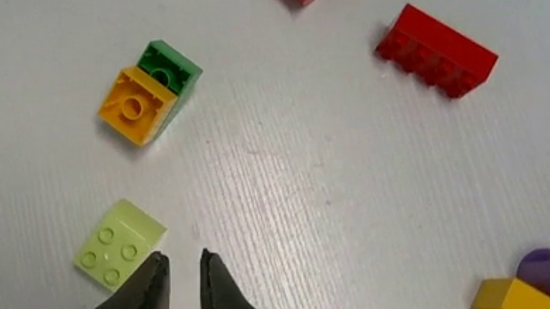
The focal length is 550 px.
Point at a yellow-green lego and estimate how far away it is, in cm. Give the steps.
Pixel: (127, 234)
Edges: (94, 278), (144, 211)
Apparent size = sqrt((144 - 94)^2 + (278 - 211)^2) = 84 px
Real size ≈ 4.7 cm
Depth = focal length * real size / apparent size = 550 * 4.7 / 84 = 30.8 cm
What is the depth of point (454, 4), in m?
0.36
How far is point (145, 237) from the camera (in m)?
0.31
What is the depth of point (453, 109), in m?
0.35
